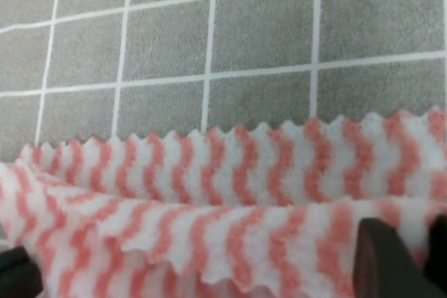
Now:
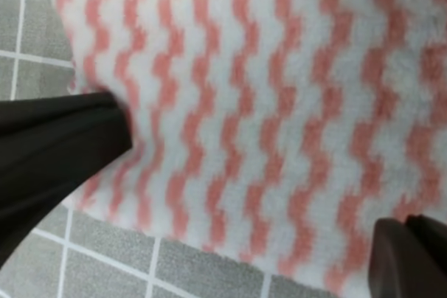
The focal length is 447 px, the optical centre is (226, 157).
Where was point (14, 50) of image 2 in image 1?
out of view
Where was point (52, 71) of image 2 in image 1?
out of view
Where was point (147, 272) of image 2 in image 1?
out of view
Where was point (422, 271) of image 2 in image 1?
on the gripper
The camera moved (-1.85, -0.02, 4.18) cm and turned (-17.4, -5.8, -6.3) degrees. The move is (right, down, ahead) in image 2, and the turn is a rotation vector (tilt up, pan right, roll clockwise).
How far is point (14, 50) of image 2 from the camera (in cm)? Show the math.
Same point in image 1: out of view, so can't triangulate
Depth ≈ 21.2 cm
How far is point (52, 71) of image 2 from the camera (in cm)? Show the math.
Same point in image 1: out of view, so can't triangulate
Depth ≈ 20.0 cm
